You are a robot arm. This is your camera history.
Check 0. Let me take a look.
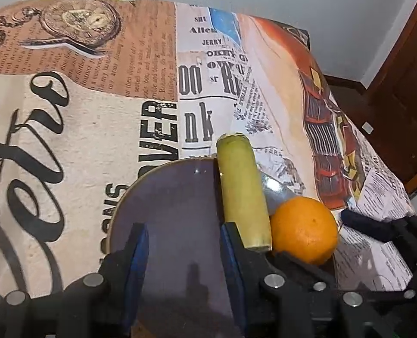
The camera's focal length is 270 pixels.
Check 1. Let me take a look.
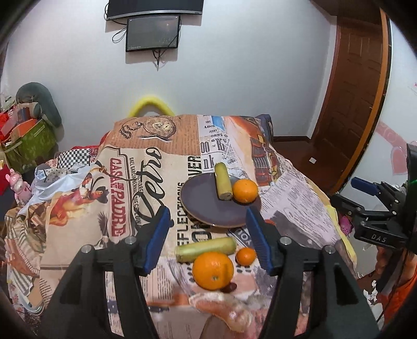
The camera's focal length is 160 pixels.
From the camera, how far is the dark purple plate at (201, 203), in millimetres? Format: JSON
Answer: {"estimate_mm": 366}
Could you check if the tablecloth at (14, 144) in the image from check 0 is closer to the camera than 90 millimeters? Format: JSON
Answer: {"estimate": false}
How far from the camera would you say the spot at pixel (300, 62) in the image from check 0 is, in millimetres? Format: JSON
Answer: {"estimate_mm": 418}
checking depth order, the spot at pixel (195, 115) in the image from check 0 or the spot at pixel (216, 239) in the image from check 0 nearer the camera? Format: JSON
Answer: {"estimate": "spot at pixel (216, 239) in the image from check 0"}
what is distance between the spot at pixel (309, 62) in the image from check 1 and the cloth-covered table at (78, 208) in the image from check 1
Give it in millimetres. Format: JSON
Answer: {"estimate_mm": 2235}
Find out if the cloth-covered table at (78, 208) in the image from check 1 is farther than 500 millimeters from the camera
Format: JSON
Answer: {"estimate": false}
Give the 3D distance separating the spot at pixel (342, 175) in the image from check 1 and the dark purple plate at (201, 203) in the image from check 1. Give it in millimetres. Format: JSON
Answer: {"estimate_mm": 1330}
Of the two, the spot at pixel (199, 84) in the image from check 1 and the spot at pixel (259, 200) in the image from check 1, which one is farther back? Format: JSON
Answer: {"estimate": "spot at pixel (199, 84) in the image from check 1"}
